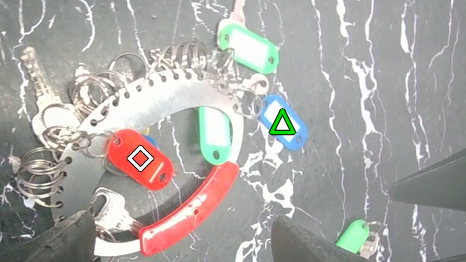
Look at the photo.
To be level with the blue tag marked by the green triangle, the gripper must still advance eleven centimetres.
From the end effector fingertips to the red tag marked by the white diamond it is seven centimetres.
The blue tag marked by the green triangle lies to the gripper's right.
